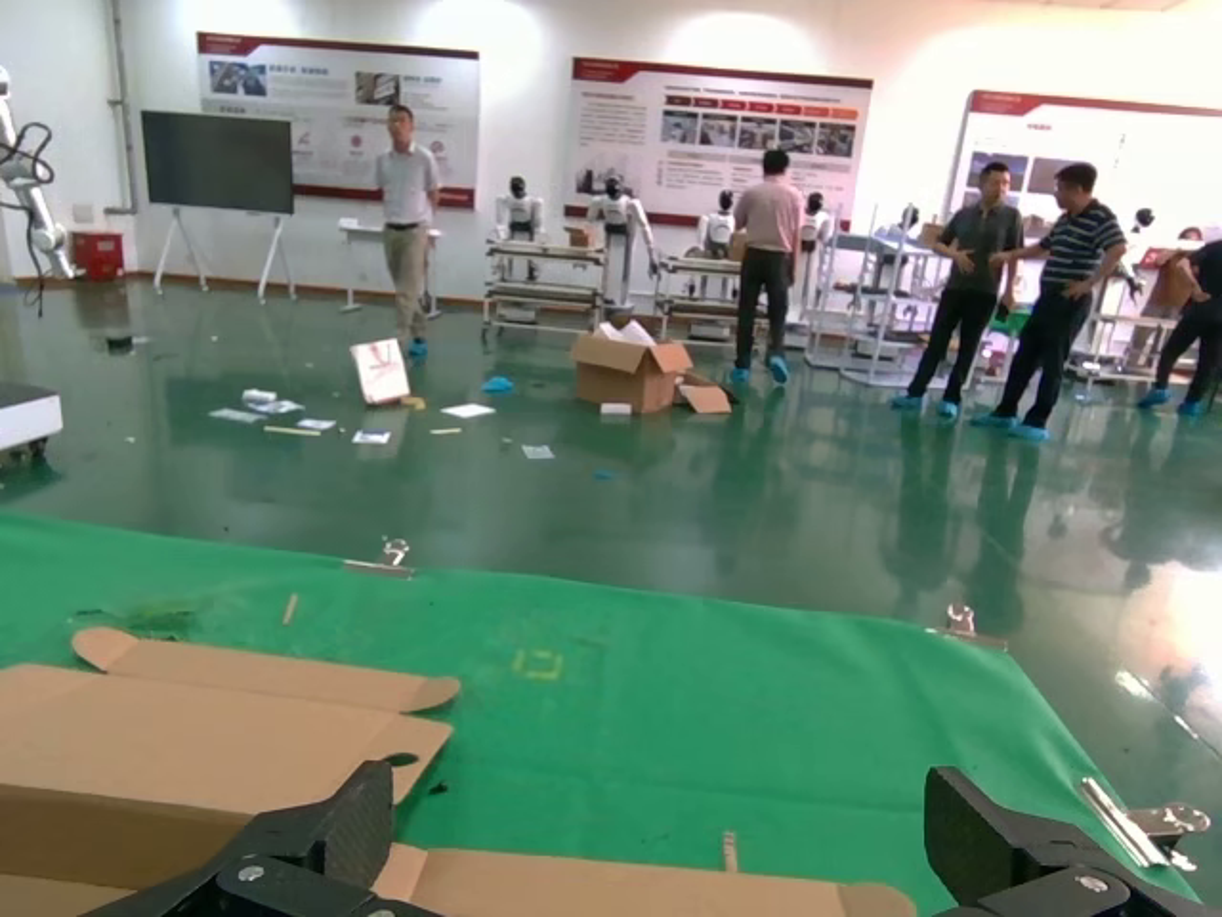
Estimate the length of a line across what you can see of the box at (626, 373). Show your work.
Real size ≈ 58.4 cm
Opposite edges: (577, 367), (674, 379)
Apparent size = √((674 − 577)² + (379 − 367)²) = 98 px
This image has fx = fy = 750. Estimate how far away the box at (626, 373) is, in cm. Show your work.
Distance = focal length × real size / apparent size = 750 × 58.4 / 98 = 446.9 cm
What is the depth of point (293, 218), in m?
6.470
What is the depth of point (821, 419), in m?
4.394
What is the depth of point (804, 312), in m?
5.738
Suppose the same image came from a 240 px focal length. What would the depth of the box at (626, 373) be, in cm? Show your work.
Distance = focal length × real size / apparent size = 240 × 58.4 / 98 = 143.0 cm
